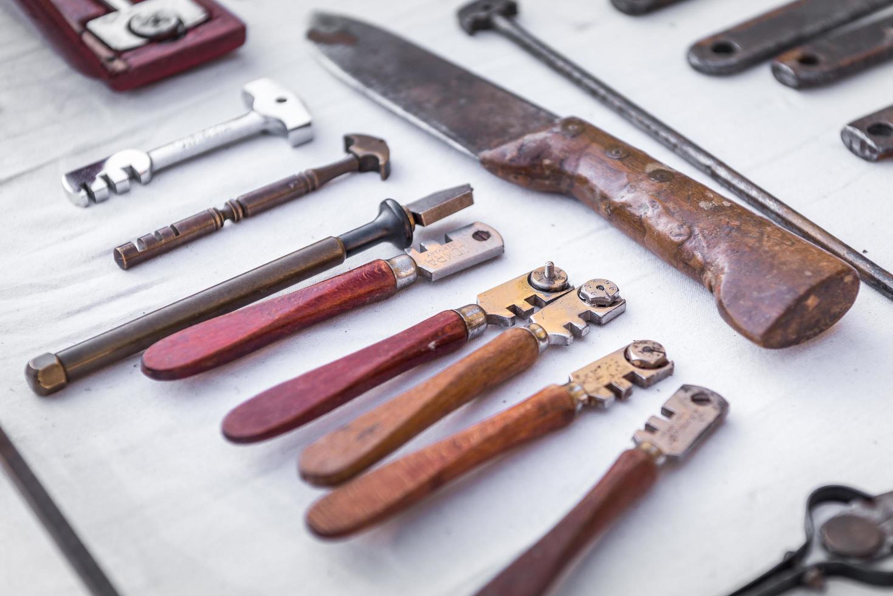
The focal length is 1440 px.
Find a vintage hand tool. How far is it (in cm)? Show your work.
Location: (607, 183)
Endpoints: (312, 22), (844, 312)
Size in pixels = sqrt((844 - 312)^2 + (312 - 22)^2) = 606 px
Actual size: about 22.5 cm
Distance from the camera = focal length * actual size / size in pixels = 1440 * 22.5 / 606 = 53.5 cm
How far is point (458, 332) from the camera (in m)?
0.490
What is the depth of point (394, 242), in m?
0.541
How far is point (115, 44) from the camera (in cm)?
61.3
